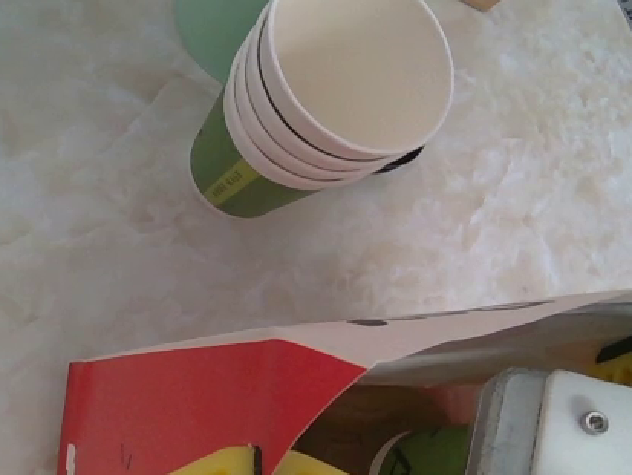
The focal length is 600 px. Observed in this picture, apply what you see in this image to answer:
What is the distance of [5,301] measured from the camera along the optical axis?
30.3 cm

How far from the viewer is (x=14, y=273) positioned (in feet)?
1.010

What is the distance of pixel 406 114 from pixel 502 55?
0.303 m

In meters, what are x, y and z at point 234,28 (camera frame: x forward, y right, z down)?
(0.350, -0.047, -0.120)

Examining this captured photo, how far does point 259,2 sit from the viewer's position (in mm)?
323

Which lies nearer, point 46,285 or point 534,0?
point 46,285

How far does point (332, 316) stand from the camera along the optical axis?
395mm

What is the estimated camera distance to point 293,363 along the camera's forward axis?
0.295ft

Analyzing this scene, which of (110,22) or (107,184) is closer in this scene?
(107,184)

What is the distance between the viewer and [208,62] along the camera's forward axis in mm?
384

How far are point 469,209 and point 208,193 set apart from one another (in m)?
0.218

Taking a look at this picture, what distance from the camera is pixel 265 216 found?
389 mm

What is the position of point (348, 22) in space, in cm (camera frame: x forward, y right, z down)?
(27.8, 1.4, -9.7)

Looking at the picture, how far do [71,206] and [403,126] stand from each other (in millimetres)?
189

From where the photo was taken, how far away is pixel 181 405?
0.127 meters

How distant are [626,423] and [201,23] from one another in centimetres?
31.8

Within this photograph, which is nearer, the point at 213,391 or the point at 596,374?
the point at 213,391

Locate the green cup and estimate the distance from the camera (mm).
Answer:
[436,469], 255 mm
